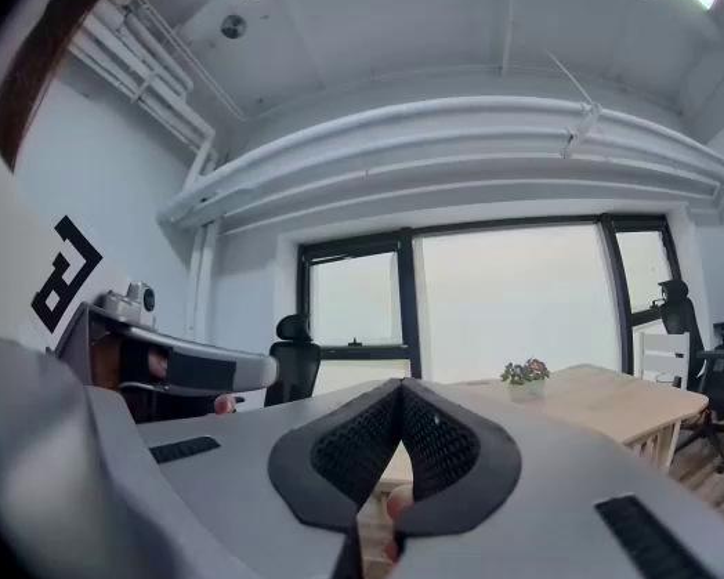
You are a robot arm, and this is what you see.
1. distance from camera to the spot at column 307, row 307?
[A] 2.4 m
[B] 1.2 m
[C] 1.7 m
[C] 1.7 m
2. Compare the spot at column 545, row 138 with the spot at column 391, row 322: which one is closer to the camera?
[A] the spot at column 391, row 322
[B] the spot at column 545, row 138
[B] the spot at column 545, row 138
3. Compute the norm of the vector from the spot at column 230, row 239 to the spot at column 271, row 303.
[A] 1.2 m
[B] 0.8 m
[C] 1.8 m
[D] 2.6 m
[B] 0.8 m
